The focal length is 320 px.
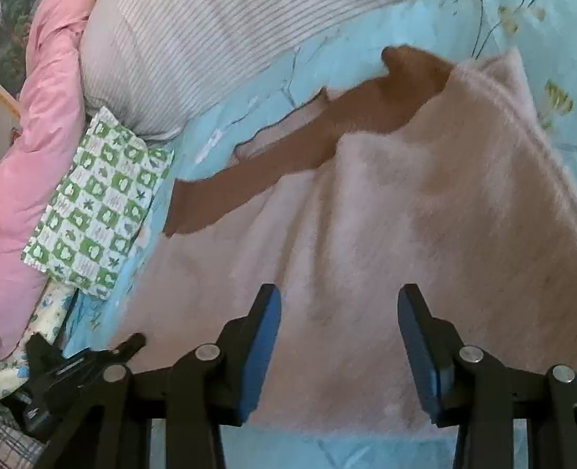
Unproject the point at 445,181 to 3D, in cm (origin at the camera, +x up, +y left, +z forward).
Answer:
(3.0, -9.1, 17.3)

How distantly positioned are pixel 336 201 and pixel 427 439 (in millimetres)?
159

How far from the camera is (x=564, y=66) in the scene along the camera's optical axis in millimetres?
144

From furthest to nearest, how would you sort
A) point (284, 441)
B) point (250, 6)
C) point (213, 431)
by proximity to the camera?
point (250, 6), point (284, 441), point (213, 431)

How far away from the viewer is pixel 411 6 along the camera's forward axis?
0.321 meters

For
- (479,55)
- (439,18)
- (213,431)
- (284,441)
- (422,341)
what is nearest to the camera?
(213,431)

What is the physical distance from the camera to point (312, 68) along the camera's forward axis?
0.390 m

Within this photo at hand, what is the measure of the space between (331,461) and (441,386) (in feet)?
0.420

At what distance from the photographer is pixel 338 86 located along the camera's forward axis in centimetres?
34.1

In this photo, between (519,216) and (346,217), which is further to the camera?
(346,217)

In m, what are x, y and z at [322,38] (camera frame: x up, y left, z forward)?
(0.285, -0.042, 0.415)

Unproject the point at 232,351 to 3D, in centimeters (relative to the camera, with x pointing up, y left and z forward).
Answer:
(-3.3, 1.6, 8.8)

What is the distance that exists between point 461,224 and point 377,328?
0.239ft

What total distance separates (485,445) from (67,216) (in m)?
0.703

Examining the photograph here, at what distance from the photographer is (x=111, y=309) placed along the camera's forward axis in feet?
1.854

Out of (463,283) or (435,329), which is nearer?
(435,329)

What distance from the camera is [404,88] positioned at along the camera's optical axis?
240 mm

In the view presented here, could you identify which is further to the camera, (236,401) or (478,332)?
(478,332)

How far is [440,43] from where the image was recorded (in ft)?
0.879

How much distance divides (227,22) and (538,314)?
21.84 inches

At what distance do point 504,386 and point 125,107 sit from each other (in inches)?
30.90

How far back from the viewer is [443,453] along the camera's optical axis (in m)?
0.115

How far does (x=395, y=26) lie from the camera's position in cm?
32.4
